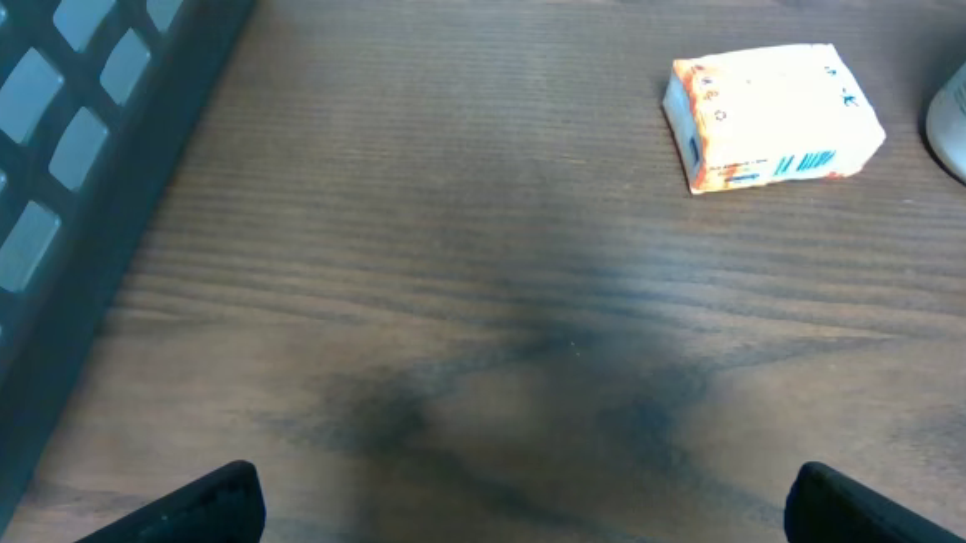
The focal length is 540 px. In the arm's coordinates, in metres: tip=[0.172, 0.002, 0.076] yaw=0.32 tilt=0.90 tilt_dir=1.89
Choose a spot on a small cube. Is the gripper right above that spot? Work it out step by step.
Small cube: at (770, 110)
Where the gripper would land: (518, 521)
Gap right in the image ≈ 0.096 m
Gap up in the image ≈ 0.147 m
Image right, in the arm's axes = (cos(yaw), sin(yaw)) = (cos(0.32), sin(0.32)) = (0.949, 0.315)
Image up, in the arm's axes = (-sin(yaw), cos(yaw)) = (-0.315, 0.949)
Move = gap right × image right + gap up × image up = 0.096 × (0.949, 0.315) + 0.147 × (-0.315, 0.949) = (0.045, 0.170) m
Target = tip + move = (0.172, 0.002) + (0.045, 0.170) = (0.217, 0.172) m
Distance to move = √(0.045² + 0.170²) = 0.176 m
Lined up (within 0.02 m)? 0.176 ≥ 0.02, so no
